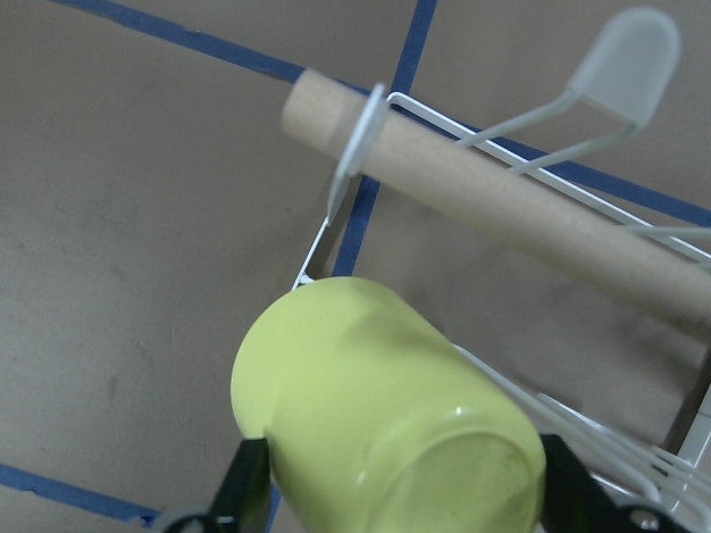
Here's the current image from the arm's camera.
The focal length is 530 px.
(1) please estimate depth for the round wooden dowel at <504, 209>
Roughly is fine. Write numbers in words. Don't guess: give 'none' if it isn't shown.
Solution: ten centimetres
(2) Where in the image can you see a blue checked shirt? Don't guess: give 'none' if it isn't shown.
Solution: none
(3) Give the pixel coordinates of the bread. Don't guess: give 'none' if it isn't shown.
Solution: none
